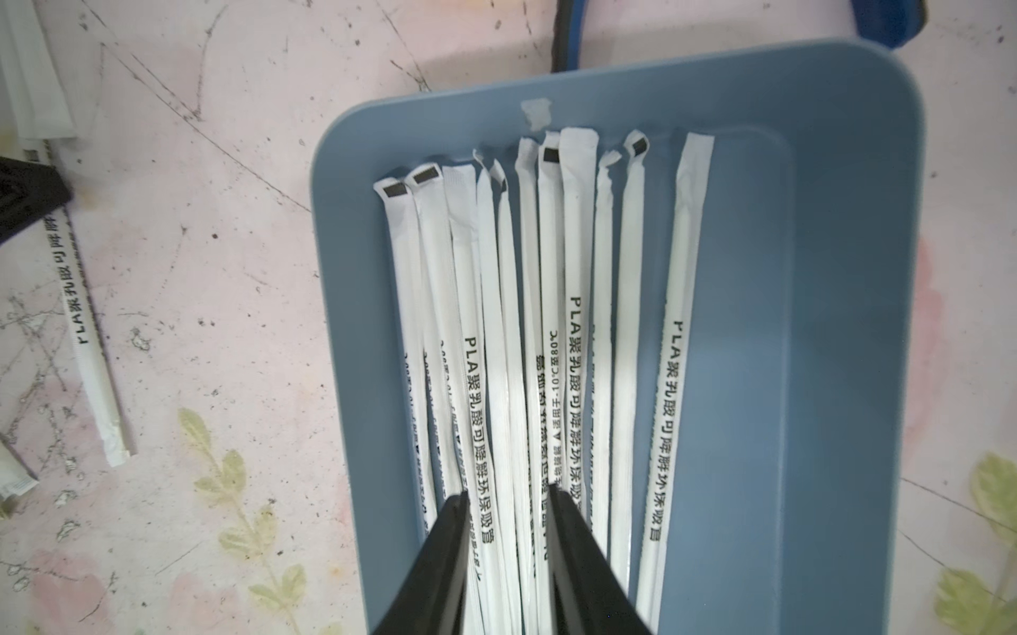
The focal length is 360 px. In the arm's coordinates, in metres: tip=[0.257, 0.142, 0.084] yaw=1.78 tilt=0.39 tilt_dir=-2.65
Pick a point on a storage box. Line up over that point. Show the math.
Storage box: at (825, 330)
Spot straight below the gripper: (521, 421)
Gap right in the picture ≈ 0.113 m
Gap up in the picture ≈ 0.041 m
Picture right, in the arm's axes = (cos(yaw), sin(yaw)) = (cos(1.78), sin(1.78)) = (-0.208, 0.978)
Picture up, in the arm's axes = (-sin(yaw), cos(yaw)) = (-0.978, -0.208)
Move = gap right × picture right + gap up × picture up = 0.113 × (-0.208, 0.978) + 0.041 × (-0.978, -0.208) = (-0.064, 0.102) m
Goal = tip + move = (0.257, 0.142) + (-0.064, 0.102) = (0.193, 0.244) m
Length of the move = √((-0.064)² + 0.102²) = 0.120 m
Lined up before moving (within 0.02 m)? 0.120 ≥ 0.02, so no
